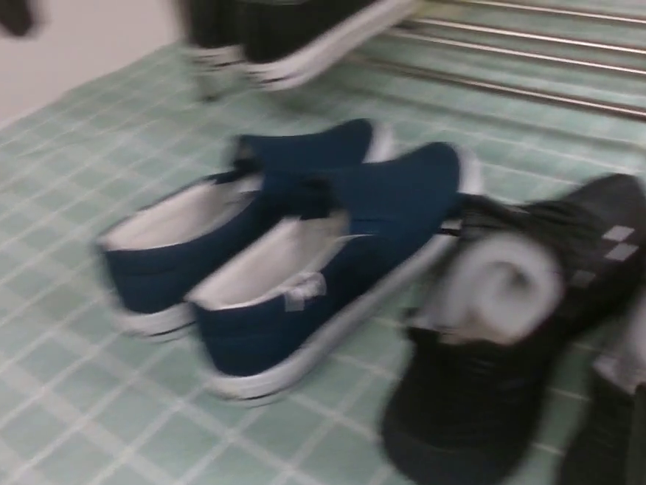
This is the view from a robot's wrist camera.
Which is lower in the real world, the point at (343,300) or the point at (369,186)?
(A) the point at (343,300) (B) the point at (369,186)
(A) the point at (343,300)
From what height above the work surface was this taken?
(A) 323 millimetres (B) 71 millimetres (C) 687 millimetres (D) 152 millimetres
(A) 323 millimetres
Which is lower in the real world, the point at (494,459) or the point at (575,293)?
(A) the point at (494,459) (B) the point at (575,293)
(A) the point at (494,459)
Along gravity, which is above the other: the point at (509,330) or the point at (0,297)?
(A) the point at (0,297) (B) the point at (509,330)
(B) the point at (509,330)
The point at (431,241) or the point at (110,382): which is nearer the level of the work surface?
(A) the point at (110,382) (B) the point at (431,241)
(A) the point at (110,382)
